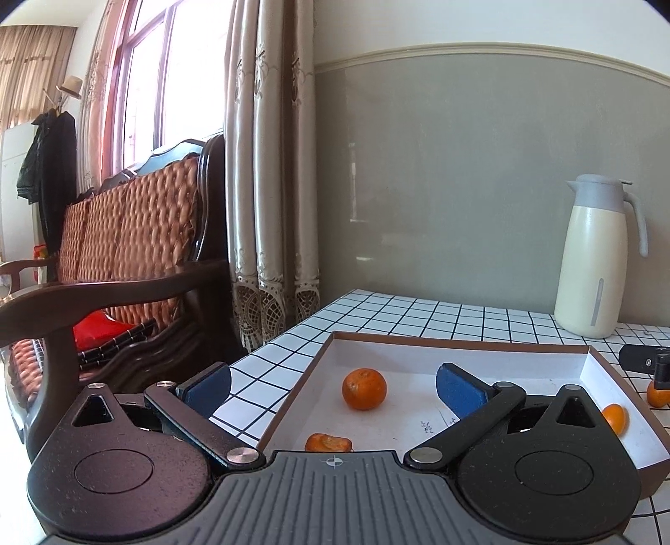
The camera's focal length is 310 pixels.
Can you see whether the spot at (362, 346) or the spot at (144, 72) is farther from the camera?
the spot at (144, 72)

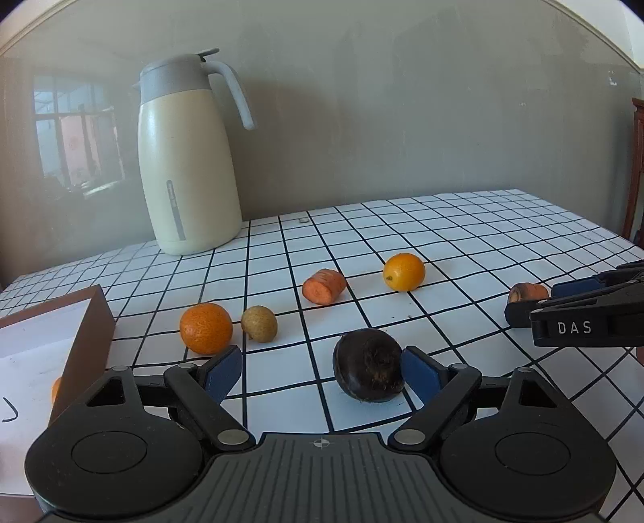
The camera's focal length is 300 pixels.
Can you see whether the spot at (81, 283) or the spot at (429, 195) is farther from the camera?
the spot at (429, 195)

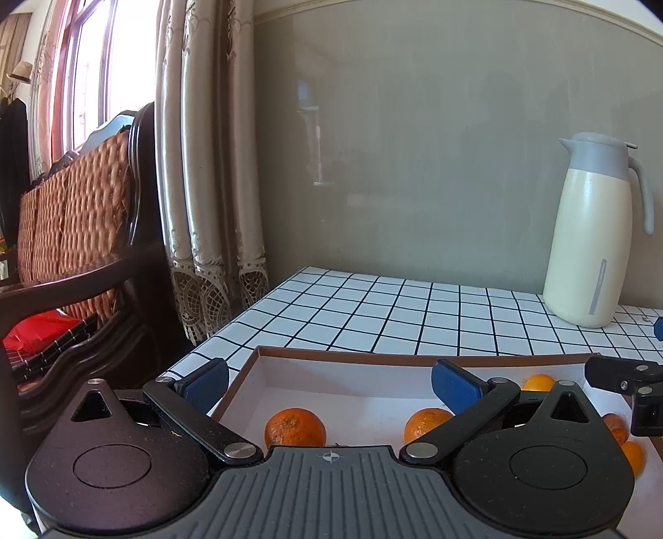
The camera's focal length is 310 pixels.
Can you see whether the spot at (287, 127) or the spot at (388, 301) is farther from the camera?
the spot at (287, 127)

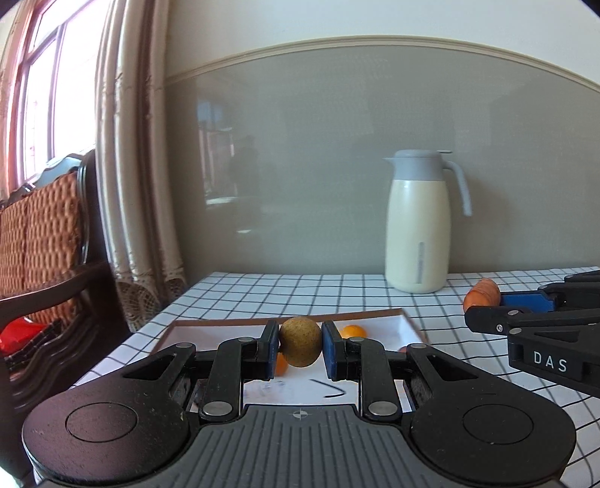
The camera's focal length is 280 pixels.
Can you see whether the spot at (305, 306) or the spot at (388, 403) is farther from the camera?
the spot at (305, 306)

